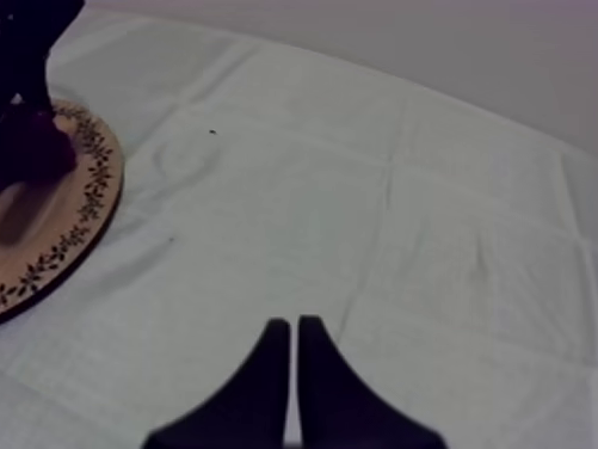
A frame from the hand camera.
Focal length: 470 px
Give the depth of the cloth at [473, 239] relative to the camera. 39.7 centimetres
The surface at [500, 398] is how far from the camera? 28.8 centimetres
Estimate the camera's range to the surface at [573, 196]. 48.3 centimetres
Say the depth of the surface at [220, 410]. 6.8 centimetres
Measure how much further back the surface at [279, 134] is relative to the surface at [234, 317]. 14.9 centimetres
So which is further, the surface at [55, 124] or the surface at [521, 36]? the surface at [521, 36]
